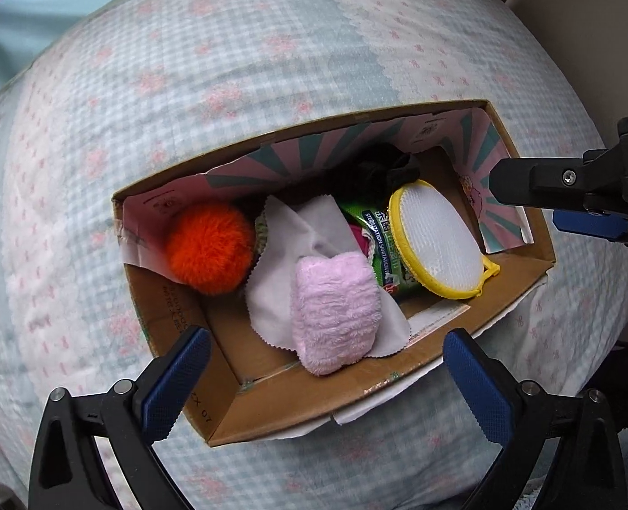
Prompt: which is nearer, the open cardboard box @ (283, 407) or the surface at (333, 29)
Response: The open cardboard box @ (283, 407).

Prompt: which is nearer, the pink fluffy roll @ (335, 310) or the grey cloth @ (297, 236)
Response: The pink fluffy roll.

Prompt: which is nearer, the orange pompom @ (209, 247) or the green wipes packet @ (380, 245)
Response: The orange pompom.

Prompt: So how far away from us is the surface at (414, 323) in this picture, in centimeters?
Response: 20.2 centimeters.

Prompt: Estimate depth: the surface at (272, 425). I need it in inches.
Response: 5.6 inches.

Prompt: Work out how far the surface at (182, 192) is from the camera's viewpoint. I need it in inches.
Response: 6.7 inches.

